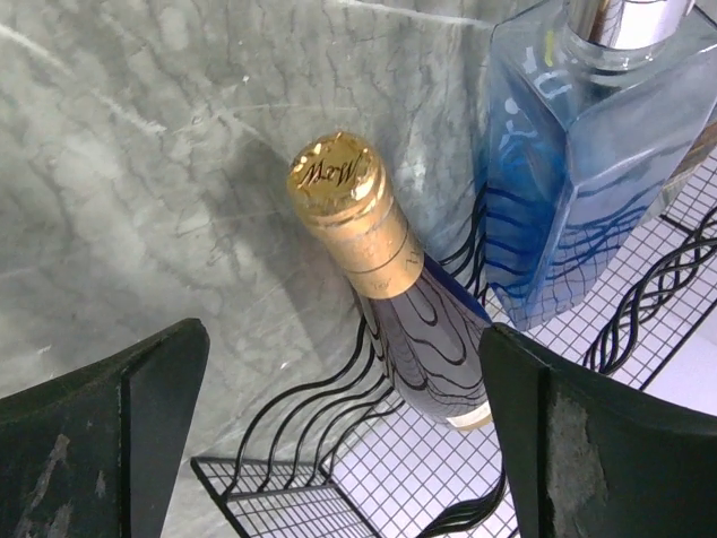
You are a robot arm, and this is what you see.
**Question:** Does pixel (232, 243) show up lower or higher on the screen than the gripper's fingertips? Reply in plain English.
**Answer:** In the image, pixel (232, 243) appears higher than the gripper's fingertips.

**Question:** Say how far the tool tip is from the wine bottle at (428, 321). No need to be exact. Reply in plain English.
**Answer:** 8 cm in a straight line.

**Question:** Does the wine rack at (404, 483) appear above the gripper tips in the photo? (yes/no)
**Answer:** No.

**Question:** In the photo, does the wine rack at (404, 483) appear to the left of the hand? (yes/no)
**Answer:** no

